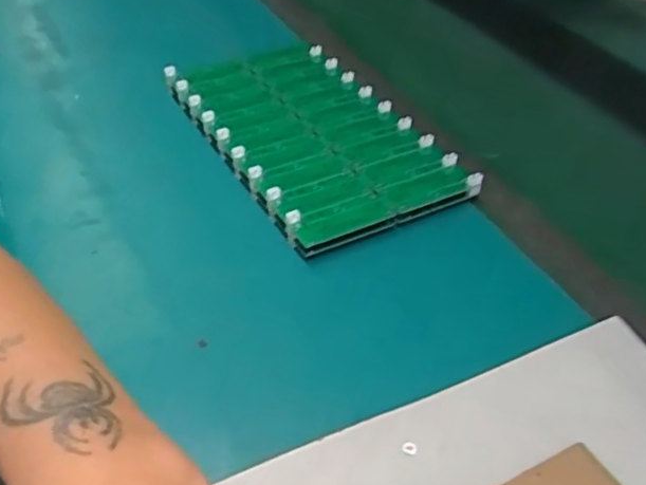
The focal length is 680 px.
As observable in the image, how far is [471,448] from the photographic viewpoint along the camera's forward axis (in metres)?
0.32

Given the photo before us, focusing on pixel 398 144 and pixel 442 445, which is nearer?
pixel 442 445

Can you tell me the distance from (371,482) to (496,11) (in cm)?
62.5

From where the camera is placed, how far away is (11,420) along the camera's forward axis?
0.24 meters

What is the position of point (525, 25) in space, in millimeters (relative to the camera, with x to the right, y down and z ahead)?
(227, -243, 765)

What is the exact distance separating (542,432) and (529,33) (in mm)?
554

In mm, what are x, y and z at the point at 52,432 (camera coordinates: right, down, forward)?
(-92, 64, 233)

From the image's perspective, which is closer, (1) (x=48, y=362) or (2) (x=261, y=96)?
(1) (x=48, y=362)

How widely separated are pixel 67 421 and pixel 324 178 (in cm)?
27.5

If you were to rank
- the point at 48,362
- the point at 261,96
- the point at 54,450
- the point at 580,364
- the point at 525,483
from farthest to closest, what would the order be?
the point at 261,96 > the point at 580,364 > the point at 525,483 > the point at 48,362 > the point at 54,450

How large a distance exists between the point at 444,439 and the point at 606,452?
0.08 m

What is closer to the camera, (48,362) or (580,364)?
(48,362)

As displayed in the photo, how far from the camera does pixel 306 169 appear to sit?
484 millimetres

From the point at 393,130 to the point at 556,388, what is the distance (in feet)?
0.81

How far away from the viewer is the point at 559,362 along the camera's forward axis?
356 millimetres

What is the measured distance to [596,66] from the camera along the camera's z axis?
72.8 centimetres

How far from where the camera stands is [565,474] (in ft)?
1.03

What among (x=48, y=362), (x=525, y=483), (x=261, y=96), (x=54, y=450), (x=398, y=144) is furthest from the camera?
(x=261, y=96)

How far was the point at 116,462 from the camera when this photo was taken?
225 millimetres

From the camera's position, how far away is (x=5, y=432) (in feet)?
0.78

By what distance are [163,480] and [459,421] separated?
0.16m

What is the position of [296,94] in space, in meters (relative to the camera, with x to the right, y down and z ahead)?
(-0.021, -0.120, 0.557)

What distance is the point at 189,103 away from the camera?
545 millimetres
